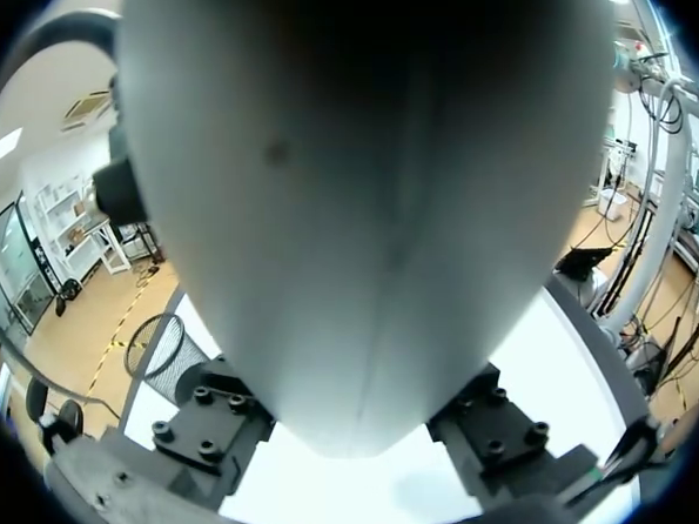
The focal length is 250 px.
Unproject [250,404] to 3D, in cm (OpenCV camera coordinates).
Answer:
(-3.1, 4.5, 6.4)

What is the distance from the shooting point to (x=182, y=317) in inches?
13.54

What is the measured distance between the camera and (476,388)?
0.068 metres

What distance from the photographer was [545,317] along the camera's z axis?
23.5 cm

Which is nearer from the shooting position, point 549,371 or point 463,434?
point 463,434

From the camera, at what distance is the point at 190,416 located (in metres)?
0.052

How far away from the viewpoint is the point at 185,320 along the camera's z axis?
1.107 feet

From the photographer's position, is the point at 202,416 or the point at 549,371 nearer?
the point at 202,416

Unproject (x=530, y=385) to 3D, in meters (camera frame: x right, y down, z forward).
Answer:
(0.179, 0.127, 0.176)

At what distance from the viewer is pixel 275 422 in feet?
0.254

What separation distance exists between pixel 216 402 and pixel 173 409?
26.5 cm

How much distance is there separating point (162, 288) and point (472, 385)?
249.8 cm

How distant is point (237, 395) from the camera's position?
0.066m

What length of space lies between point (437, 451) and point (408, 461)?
2.6cm

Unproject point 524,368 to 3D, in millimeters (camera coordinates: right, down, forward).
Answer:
(182, 114, 195)

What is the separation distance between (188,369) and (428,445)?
0.750 feet

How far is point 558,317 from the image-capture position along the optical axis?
22.7cm

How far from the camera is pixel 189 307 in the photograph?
0.362m

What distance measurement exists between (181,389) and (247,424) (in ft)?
0.648

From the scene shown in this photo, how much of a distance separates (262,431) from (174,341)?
0.341 m
